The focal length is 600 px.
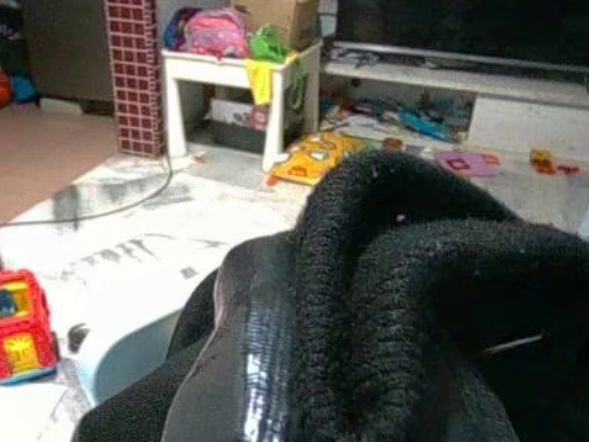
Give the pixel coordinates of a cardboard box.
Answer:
[273,9]

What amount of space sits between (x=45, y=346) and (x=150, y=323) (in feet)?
2.914

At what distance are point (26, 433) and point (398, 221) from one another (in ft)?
3.877

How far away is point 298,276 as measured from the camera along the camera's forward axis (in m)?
0.068

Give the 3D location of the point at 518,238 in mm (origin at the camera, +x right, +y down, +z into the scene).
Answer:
(30, 2, 80)

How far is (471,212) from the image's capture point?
0.094m

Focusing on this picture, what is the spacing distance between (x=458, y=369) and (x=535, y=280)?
2.4 cm

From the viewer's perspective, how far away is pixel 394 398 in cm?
5.7

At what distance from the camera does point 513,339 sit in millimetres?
85

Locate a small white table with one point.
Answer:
(206, 70)

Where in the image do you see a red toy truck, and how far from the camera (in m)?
(15, 326), 1.138 m

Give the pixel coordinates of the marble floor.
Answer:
(98, 248)

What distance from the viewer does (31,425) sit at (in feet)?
3.567

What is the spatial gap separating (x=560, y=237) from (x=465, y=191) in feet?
0.050

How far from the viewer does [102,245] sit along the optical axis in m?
1.658

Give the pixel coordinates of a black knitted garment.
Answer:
(448,320)

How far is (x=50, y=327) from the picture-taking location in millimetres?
1342

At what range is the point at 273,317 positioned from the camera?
66 millimetres

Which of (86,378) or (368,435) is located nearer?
(368,435)

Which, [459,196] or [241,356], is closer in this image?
[241,356]

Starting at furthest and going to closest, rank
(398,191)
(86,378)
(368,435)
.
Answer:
(86,378) → (398,191) → (368,435)

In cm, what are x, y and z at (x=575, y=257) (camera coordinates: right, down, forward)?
(4.0, 0.5, 8.5)

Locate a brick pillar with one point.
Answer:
[129, 15]
